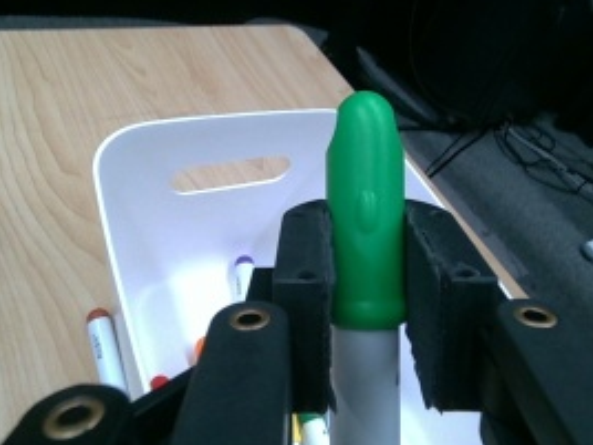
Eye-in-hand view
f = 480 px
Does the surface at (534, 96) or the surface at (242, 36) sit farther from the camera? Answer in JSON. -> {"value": "surface at (534, 96)"}
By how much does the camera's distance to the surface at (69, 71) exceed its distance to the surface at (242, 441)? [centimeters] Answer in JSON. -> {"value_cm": 44.2}
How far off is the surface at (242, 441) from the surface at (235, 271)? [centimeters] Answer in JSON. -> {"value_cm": 33.8}
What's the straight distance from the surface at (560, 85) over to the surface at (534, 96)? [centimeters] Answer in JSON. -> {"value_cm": 15.6}
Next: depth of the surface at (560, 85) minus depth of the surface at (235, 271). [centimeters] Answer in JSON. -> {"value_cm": 142.8}
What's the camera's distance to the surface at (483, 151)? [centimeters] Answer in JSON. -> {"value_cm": 175.8}
